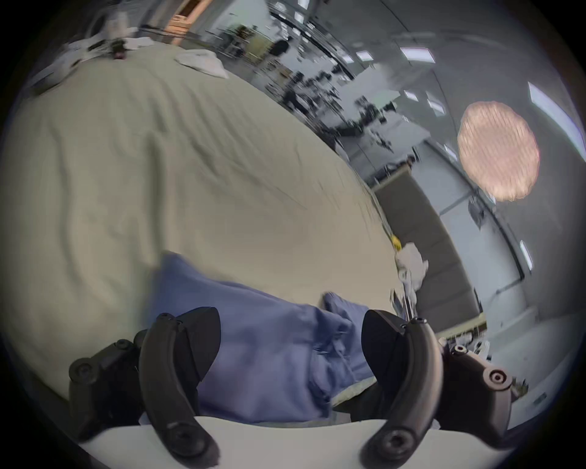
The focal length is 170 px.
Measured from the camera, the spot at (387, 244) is 80.6 cm away.
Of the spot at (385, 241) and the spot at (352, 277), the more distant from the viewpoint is the spot at (385, 241).
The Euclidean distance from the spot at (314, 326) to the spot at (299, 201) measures 25.2 cm.
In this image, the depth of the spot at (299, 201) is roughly 36.7 cm.
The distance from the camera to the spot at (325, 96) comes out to 305.6 cm.
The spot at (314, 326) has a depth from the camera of 20.5 cm.
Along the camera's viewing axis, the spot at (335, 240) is 40.2 cm out.
